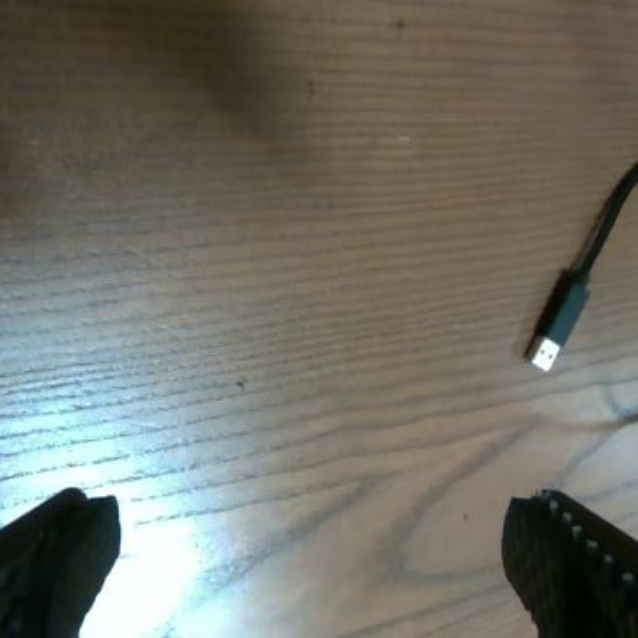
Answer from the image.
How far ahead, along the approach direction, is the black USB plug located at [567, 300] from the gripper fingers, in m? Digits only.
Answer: 0.157
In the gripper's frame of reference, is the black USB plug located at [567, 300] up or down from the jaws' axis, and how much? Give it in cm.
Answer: down: 2.9
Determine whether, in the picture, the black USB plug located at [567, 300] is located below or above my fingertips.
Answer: above
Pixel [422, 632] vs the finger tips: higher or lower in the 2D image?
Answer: lower
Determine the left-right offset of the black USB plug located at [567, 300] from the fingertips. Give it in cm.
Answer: right: 11.0
